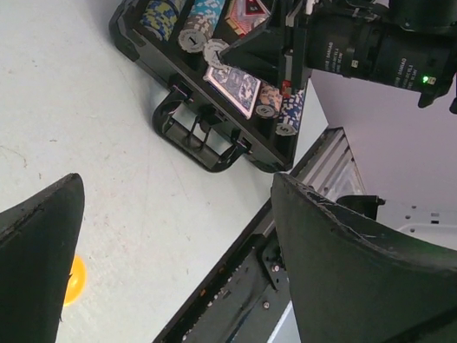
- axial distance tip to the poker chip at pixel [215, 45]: 293 millimeters.
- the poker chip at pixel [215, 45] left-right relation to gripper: Right.
